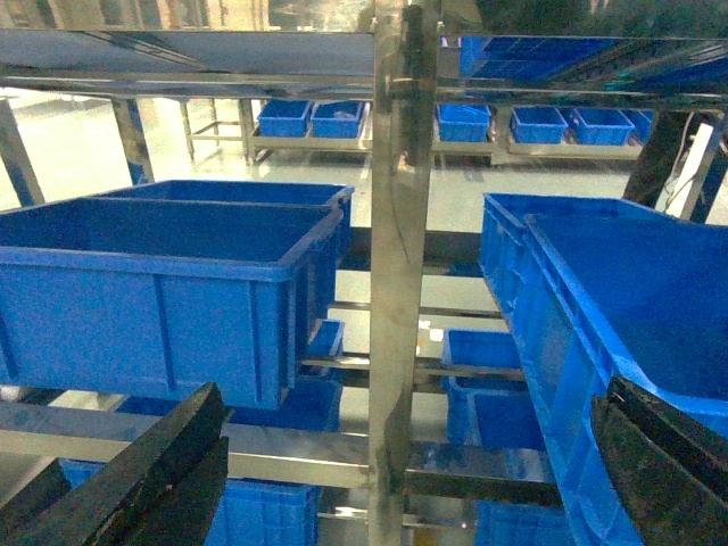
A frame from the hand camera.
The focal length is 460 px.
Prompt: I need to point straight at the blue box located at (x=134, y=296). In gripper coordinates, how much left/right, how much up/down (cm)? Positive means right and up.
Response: (-25.2, -17.9)

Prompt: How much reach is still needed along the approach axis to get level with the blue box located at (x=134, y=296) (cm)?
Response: 32.4

